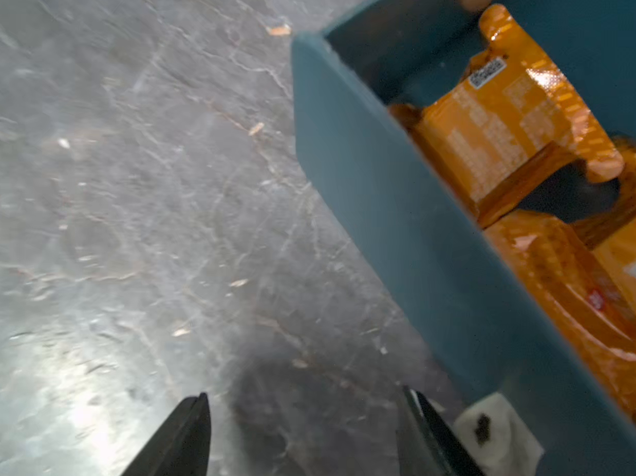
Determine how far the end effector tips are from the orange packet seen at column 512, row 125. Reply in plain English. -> The orange packet seen at column 512, row 125 lies roughly 10.7 cm from the fingertips.
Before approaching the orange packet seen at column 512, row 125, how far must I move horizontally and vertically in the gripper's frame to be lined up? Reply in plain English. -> The alignment correction needed for the orange packet seen at column 512, row 125 in gripper coordinates is 6.7 cm to the right and 6.7 cm up.
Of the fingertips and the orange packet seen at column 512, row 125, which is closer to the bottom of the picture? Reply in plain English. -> The fingertips are closer to the bottom edge than the orange packet seen at column 512, row 125.
